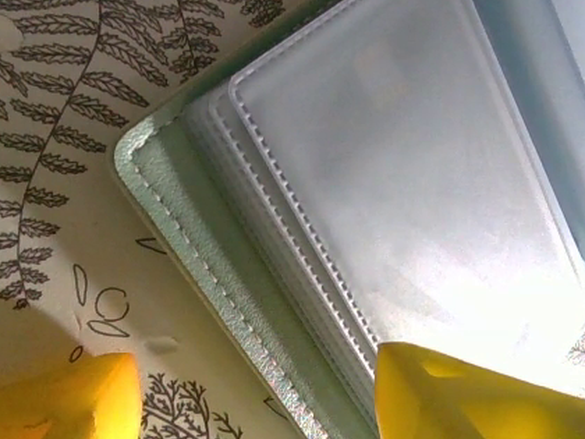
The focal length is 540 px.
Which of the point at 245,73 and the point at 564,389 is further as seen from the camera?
the point at 564,389

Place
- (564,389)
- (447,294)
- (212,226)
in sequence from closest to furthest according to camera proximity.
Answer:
(212,226) < (447,294) < (564,389)

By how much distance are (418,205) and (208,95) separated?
0.159 feet

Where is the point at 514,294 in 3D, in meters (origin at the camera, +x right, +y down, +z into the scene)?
(0.050, 0.017, 0.128)

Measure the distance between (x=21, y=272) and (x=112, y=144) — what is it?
0.082 ft

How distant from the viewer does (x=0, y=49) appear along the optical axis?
7.8 cm

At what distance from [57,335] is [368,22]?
7.8 centimetres

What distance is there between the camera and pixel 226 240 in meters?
0.097

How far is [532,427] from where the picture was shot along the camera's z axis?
75mm

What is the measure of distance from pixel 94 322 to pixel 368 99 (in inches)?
2.49

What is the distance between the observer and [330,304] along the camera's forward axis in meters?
0.104

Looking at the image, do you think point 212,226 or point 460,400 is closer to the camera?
point 460,400

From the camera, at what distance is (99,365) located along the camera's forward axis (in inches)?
3.30

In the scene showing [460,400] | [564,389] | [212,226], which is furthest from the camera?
[564,389]

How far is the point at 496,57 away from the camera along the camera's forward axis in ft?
0.395

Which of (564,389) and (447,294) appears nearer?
(447,294)

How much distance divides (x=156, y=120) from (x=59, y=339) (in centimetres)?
4.0

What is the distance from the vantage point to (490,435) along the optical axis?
78mm

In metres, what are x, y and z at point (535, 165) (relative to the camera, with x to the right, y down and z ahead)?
(0.055, -0.013, 0.127)

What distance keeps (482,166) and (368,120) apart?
0.032 m

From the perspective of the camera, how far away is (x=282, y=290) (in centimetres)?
10.4

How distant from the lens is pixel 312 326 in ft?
0.350

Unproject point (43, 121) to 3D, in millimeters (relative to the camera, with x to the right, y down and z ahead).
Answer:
(-40, -15, 82)
